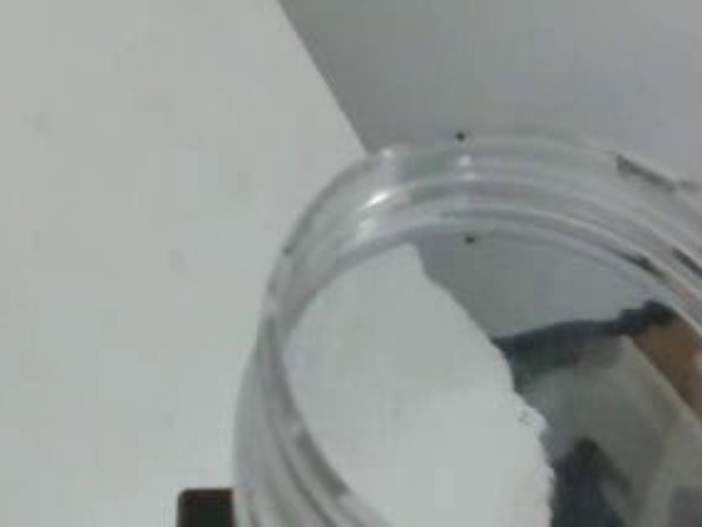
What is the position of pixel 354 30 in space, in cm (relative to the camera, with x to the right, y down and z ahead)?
(0.2, -18.5, 121.9)

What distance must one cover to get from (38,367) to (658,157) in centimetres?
75.3

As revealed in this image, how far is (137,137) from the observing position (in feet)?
2.17

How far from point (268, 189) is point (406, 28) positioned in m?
0.50

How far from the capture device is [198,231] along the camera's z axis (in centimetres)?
67.1

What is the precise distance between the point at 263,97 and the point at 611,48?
47.6cm

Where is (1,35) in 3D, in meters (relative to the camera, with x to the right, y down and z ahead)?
(-0.142, -0.093, 0.609)

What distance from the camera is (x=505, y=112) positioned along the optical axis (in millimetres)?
1214

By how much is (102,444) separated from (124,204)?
0.12 meters

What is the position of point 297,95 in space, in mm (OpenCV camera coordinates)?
(-28, -89, 803)

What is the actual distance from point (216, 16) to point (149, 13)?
5.8 cm

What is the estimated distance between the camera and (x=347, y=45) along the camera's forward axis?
1226mm

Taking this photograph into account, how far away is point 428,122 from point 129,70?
580 millimetres

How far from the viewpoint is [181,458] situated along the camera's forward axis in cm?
59.4

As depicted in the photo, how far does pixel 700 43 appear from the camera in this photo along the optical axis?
3.794ft

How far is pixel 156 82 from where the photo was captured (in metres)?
0.69

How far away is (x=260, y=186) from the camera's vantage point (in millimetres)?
731

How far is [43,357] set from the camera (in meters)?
0.55
